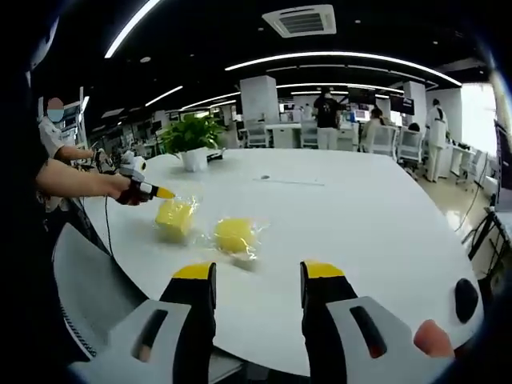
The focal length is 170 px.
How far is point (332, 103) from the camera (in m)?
2.33
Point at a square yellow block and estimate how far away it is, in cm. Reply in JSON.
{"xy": [173, 219], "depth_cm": 37.1}
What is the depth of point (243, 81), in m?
4.92
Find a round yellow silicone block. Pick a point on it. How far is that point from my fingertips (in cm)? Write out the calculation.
Where the fingertips would meet: at (271, 258), depth: about 12.8 cm
Round yellow silicone block: at (234, 234), depth: about 33.0 cm
Forward = object depth - fingertip depth = 33.0 - 12.8 = 20.2 cm
Right of the fingertips: about -5.8 cm
Down from the fingertips: about 3.5 cm
Distance = sqrt(forward^2 + right^2 + down^2) = sqrt(20.2^2 + (-5.8)^2 + 3.5^2) = 21.3 cm
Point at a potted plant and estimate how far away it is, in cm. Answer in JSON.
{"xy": [189, 136], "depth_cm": 79.2}
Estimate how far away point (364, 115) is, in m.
2.63
